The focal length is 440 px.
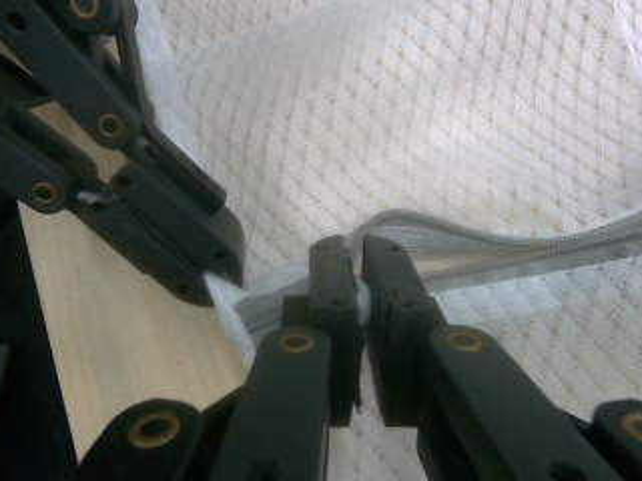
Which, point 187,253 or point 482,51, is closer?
point 187,253

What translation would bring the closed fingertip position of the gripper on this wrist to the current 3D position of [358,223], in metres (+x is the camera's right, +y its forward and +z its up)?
(0.005, 0.025, 0.012)

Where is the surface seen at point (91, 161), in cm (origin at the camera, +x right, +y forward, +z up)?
(-5.3, 9.9, 1.8)

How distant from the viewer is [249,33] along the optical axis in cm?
15.7

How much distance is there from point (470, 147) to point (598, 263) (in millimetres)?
51

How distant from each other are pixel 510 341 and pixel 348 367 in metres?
0.055

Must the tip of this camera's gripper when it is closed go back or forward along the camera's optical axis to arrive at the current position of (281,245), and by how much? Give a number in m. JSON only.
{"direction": "forward", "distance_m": 0.026}

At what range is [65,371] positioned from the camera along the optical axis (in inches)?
5.46

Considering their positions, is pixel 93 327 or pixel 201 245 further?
pixel 93 327

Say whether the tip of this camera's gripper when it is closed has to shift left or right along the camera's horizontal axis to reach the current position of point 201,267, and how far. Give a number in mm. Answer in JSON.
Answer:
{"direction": "left", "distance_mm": 34}

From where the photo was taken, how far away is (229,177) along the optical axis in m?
0.146

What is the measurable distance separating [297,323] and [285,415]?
26 mm

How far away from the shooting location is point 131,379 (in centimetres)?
13.6

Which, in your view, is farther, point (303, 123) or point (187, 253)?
point (303, 123)

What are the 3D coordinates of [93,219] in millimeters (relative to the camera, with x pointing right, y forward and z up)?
(-51, 96, 5)

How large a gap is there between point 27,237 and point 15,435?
0.343ft

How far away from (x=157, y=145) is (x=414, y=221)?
7.2 centimetres

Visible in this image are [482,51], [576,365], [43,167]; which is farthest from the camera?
[482,51]

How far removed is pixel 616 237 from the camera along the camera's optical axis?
5.03 inches

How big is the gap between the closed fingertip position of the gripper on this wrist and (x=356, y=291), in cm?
3.2

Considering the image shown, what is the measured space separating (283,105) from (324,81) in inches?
0.63

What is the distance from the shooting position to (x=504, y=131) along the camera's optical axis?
0.138m

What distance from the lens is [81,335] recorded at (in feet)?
0.461

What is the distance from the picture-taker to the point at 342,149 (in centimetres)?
14.3

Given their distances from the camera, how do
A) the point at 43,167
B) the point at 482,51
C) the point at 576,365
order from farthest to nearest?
the point at 482,51 > the point at 576,365 > the point at 43,167

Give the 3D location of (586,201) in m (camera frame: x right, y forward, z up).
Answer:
(0.079, 0.131, 0.012)

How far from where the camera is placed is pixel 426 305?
0.244 ft
